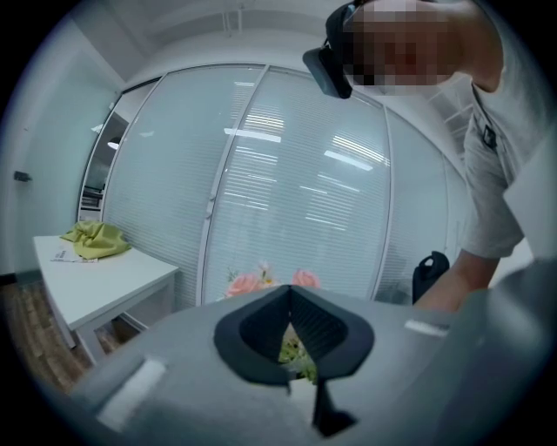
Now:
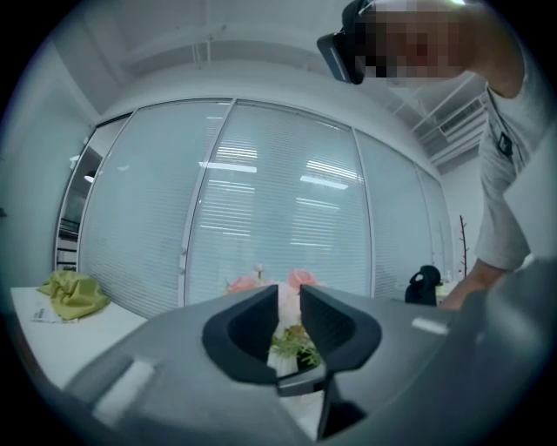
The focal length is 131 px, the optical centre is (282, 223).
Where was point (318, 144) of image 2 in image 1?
[349, 115]
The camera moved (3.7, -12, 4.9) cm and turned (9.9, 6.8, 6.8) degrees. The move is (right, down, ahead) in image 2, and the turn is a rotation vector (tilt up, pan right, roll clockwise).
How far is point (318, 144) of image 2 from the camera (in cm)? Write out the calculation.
Same point in image 1: (349, 115)
Lens distortion: too large to triangulate
Depth by eye ≈ 91.8 cm
